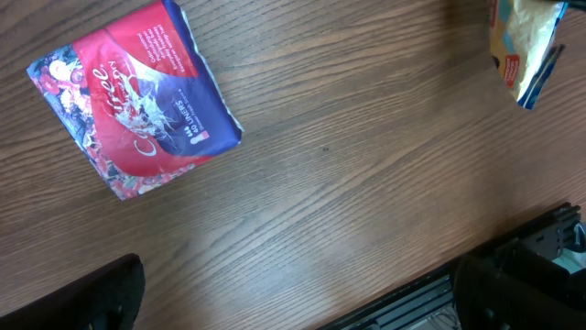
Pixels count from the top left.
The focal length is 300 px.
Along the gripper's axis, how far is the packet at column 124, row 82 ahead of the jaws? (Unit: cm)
16.3 centimetres
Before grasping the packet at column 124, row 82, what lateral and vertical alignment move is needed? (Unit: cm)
13.1 centimetres to the left, 2.9 centimetres up
